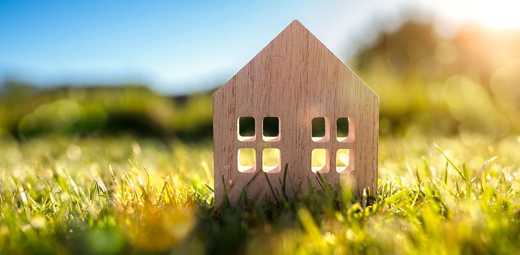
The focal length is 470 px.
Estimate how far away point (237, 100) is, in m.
0.24
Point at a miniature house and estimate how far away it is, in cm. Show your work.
Pixel: (296, 120)
Opposite edges: (215, 142), (378, 99)
Size in the image = √((378 − 215)² + (142 − 99)²) = 169 px
Physical size ≈ 8.7 cm
Distance from the camera = focal length × physical size / size in the image = 470 × 8.7 / 169 = 24.2 cm
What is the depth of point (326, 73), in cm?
24.0
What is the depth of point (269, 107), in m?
0.24
